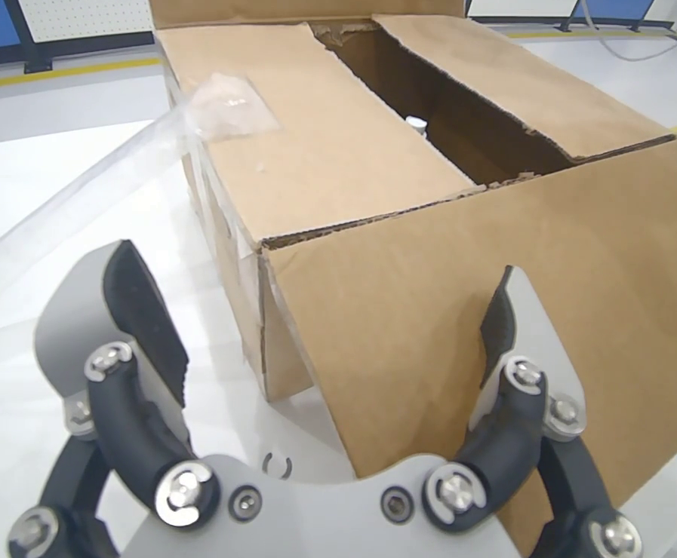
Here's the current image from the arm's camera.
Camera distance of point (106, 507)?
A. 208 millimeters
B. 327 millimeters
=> A. 208 millimeters
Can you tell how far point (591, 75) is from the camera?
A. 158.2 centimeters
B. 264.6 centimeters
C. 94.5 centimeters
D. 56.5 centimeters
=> B. 264.6 centimeters
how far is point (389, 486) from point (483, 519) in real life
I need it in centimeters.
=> 1.5 centimeters
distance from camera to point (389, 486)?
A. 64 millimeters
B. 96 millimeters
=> A. 64 millimeters
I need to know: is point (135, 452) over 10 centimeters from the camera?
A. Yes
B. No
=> B. No
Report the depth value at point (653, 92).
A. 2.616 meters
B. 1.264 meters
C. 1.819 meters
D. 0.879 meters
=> A. 2.616 meters
